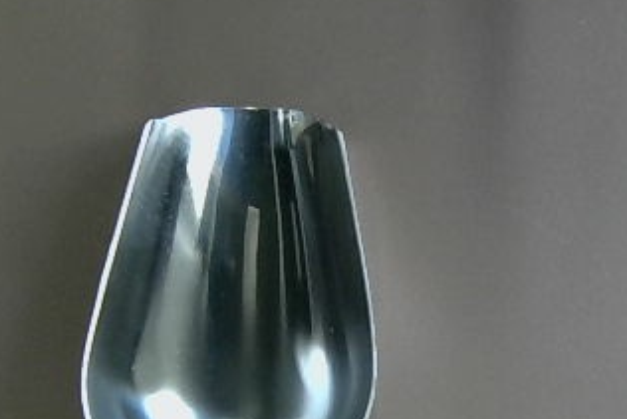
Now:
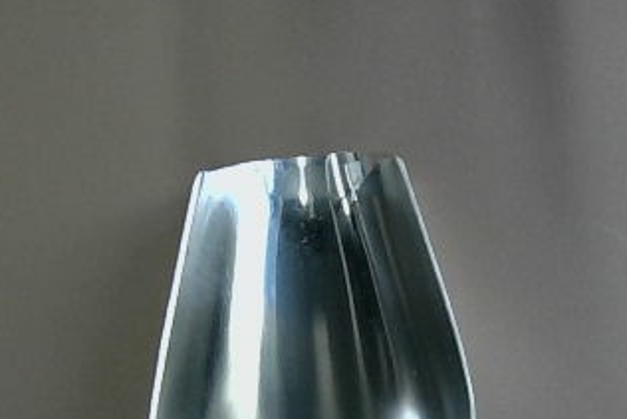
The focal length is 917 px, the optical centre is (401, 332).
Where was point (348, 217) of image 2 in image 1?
[288, 171]
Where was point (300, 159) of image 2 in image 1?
[248, 112]
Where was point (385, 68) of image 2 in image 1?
[341, 28]
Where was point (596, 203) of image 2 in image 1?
[521, 189]
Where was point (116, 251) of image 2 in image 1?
[67, 175]
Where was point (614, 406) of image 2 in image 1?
[509, 377]
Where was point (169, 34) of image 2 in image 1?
out of view
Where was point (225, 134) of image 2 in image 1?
[180, 73]
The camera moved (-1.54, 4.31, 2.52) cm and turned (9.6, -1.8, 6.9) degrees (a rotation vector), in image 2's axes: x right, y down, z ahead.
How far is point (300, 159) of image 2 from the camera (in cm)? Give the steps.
Match in image 1: (248, 112)
Lens distortion: small
With the camera's turn undone = (248, 112) rotated by (-9.6, 1.8, -6.9) degrees = (265, 287)
Parallax in y = 287 - 159 = 128 px
Pixels from centre = 287 - 332 = -45 px
Depth = (focal length * move down - pixels from centre * move ahead) / parallax = (917 * 4.31 - (-45) * 2.52) / 128 = (3952.27 - (-113.4)) / 128 = 4065.67 / 128 = 31.8 cm
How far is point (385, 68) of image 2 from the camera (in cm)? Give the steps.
Match in image 1: (341, 28)
Lens distortion: small
With the camera's turn undone = (341, 28) rotated by (-9.6, 1.8, -6.9) degrees = (346, 198)
Parallax in y = 198 - 68 = 130 px
Pixels from centre = 198 - 332 = -134 px
Depth = (focal length * move down - pixels from centre * move ahead) / parallax = (917 * 4.31 - (-134) * 2.52) / 130 = (3952.27 - (-337.68)) / 130 = 4289.95 / 130 = 33.0 cm
